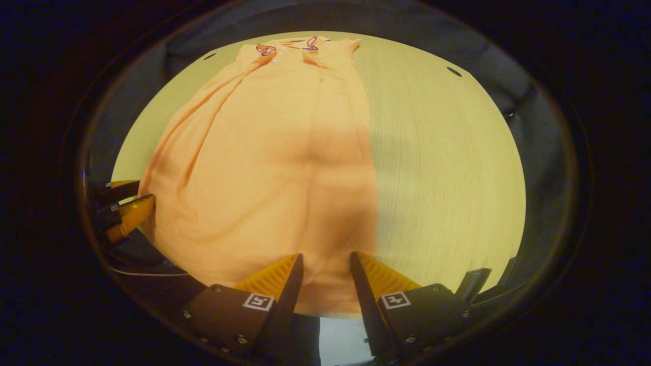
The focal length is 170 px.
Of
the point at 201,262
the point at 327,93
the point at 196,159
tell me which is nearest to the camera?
the point at 201,262

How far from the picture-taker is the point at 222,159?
15.3cm

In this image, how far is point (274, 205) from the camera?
144mm

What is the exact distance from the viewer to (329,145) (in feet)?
0.523

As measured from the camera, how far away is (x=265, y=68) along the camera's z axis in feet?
0.670

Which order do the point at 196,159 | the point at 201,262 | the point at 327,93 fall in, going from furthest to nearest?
the point at 327,93 > the point at 196,159 > the point at 201,262

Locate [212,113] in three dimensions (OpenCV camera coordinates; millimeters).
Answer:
(-163, -120, 169)

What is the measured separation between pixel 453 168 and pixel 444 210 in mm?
64

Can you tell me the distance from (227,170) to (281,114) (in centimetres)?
9.6

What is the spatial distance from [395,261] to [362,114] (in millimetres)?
184

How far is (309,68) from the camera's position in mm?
201

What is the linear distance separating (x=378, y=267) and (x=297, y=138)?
15.8cm

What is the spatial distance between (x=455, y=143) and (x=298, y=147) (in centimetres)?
20.6

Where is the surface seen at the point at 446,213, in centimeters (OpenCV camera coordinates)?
(13.2, 3.3, 14.2)

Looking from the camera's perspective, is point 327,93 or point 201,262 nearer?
point 201,262

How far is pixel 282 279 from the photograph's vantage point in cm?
9.8

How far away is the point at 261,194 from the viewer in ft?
0.476

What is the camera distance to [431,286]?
6.7 centimetres

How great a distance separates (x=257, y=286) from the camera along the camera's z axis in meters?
0.085

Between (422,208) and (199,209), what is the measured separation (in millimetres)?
237

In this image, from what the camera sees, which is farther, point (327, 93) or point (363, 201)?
point (327, 93)

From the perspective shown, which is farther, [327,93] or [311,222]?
[327,93]

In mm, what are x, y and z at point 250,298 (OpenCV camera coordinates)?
(-42, 71, 63)
